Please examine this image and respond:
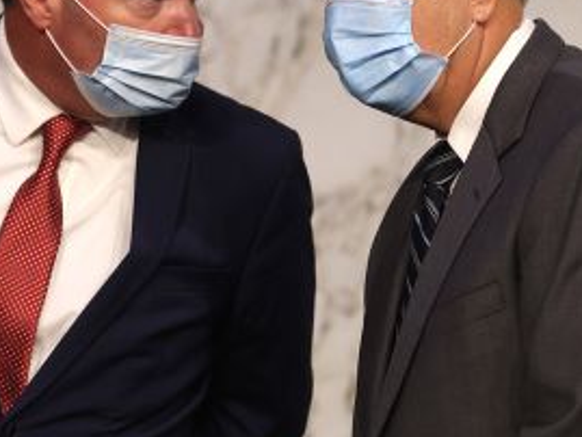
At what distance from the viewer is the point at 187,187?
7.57 meters

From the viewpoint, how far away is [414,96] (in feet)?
21.9

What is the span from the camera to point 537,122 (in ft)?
21.2

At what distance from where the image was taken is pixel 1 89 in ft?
25.2

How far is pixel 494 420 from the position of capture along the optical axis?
636 cm

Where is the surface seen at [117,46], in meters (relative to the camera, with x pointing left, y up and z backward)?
(0.23, 0.23, -7.45)

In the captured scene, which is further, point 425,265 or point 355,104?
point 355,104

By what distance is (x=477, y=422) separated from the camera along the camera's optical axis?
6.37m

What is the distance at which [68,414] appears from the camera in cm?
733

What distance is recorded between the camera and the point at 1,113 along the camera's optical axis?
7655 millimetres

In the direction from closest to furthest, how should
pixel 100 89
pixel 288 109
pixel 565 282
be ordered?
pixel 565 282, pixel 100 89, pixel 288 109

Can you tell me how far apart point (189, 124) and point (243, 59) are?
2.36 metres

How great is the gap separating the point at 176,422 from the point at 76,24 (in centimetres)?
56

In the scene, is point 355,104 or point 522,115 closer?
point 522,115

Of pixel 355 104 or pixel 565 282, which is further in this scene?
pixel 355 104

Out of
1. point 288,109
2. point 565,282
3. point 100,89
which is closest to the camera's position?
point 565,282

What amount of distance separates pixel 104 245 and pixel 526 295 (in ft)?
4.30

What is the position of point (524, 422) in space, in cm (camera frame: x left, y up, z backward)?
(-27, -23, -628)

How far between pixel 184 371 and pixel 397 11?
108 cm

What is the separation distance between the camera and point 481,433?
637cm

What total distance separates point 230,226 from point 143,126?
19cm

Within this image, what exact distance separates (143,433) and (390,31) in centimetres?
103

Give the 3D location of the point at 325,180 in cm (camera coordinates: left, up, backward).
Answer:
(-6, 7, -1007)
